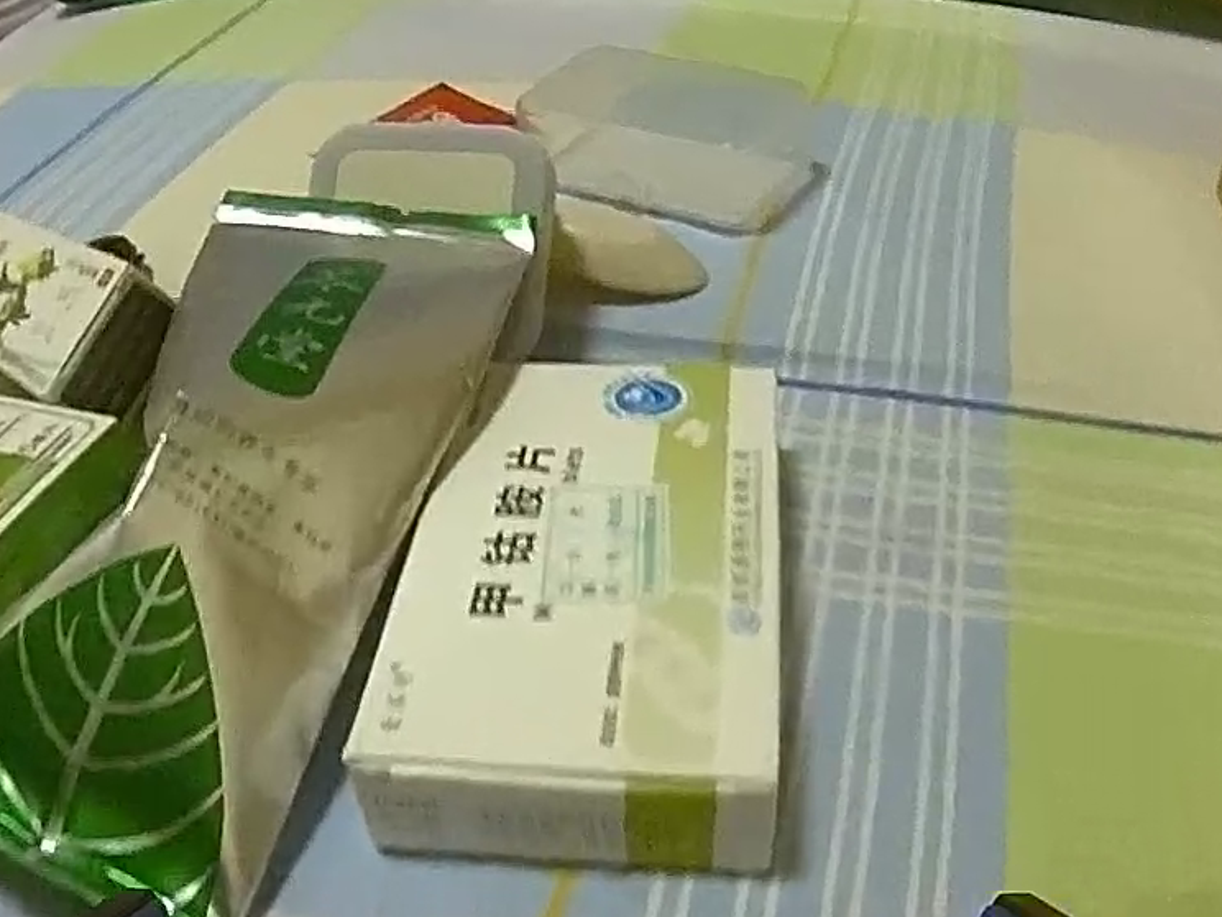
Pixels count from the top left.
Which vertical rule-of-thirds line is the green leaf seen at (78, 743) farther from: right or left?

right

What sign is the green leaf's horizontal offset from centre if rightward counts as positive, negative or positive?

negative

